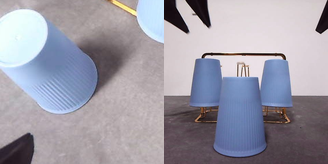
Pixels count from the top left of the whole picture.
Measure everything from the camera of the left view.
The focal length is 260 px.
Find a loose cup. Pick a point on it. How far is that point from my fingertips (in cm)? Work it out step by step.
Where the fingertips would meet: at (117, 140), depth: about 12.3 cm
Loose cup: at (39, 59), depth: about 21.6 cm
Ahead = object depth - fingertip depth = 21.6 - 12.3 = 9.3 cm
Right of the fingertips: about -6.4 cm
Down from the fingertips: about -4.6 cm
Total distance = sqrt(ahead^2 + right^2 + down^2) = sqrt(9.3^2 + (-6.4)^2 + (-4.6)^2) = 12.2 cm
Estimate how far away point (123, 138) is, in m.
0.280
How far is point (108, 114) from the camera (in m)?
0.292
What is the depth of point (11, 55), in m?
0.217
